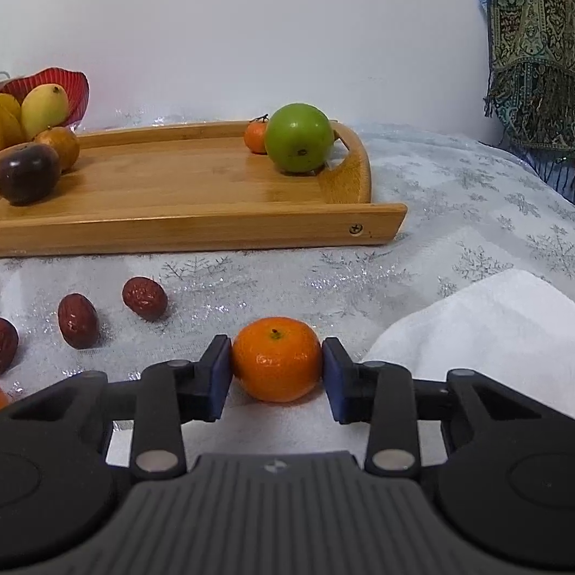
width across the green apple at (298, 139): 6 cm
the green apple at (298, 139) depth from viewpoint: 31 cm
